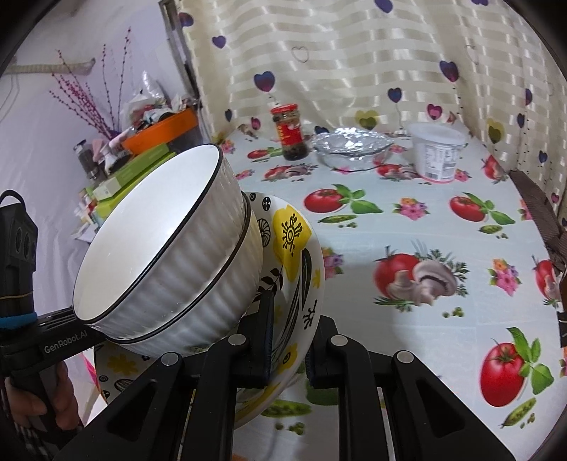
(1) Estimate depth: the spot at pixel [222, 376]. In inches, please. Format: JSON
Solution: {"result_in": 2.3}
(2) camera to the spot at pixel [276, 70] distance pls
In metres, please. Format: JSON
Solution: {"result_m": 0.463}
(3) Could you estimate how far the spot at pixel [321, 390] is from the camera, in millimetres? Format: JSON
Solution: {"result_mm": 154}
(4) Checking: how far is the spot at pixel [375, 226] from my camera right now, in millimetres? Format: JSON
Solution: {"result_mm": 281}
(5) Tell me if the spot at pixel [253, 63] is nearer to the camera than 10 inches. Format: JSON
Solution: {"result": false}
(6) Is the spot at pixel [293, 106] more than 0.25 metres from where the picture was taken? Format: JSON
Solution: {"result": true}
